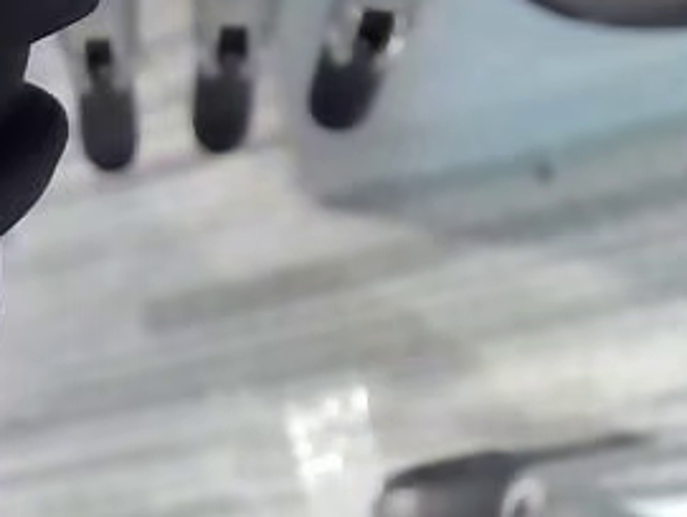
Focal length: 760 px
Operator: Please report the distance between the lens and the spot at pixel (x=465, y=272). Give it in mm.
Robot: I'd estimate 578 mm.
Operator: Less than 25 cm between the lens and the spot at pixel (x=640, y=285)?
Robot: No.
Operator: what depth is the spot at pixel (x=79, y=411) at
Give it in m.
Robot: Roughly 0.590 m.
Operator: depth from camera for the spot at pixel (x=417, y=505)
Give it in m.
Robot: Its depth is about 0.554 m.
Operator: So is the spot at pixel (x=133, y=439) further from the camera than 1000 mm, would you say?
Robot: No.
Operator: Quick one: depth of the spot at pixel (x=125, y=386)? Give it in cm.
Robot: Maybe 59.2 cm.
